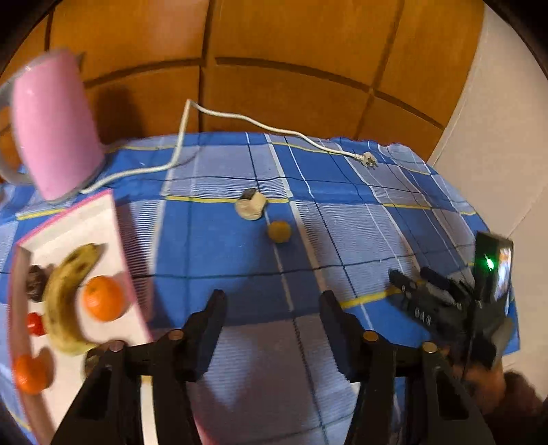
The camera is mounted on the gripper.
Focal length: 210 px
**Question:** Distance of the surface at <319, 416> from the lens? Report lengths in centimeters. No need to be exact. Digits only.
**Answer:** 12

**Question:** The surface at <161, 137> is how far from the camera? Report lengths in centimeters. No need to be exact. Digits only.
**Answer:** 35

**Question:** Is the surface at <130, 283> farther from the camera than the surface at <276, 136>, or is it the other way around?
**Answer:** surface at <276, 136>

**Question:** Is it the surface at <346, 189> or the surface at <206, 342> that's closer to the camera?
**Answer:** surface at <206, 342>

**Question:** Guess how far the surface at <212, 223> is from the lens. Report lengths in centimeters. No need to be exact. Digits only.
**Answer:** 24

